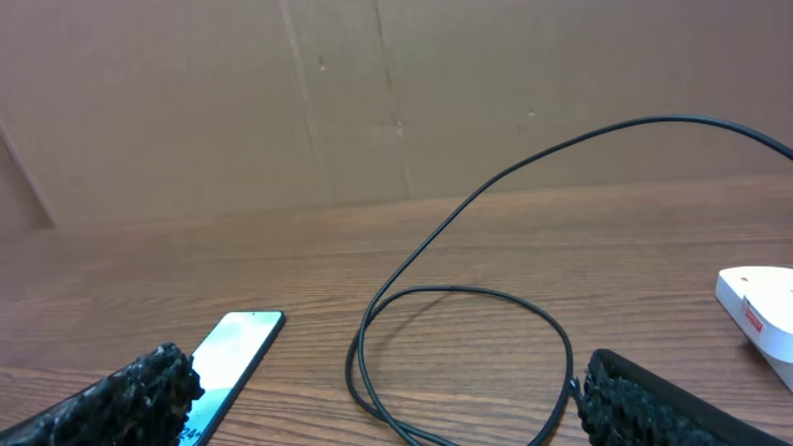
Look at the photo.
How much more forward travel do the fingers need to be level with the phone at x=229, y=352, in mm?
Around 223 mm to go.

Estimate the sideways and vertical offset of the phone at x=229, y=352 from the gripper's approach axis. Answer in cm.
You'd move 15.7 cm to the left and 20.2 cm down.

